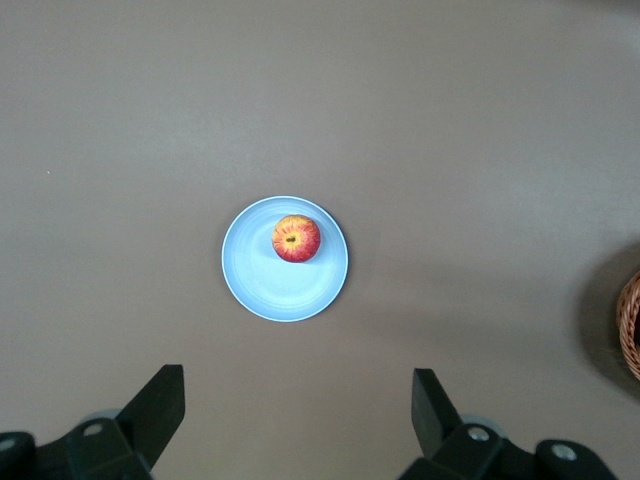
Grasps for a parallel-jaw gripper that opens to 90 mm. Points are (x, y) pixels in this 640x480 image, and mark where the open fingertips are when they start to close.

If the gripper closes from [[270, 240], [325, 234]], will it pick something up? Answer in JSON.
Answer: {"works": true}

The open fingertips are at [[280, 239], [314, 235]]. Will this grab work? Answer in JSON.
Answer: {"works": false, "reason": "too_narrow"}

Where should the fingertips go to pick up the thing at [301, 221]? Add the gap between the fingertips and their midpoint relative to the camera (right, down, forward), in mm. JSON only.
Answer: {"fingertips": [[279, 214], [315, 261]], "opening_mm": 90, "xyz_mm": [-39, -10, 595]}

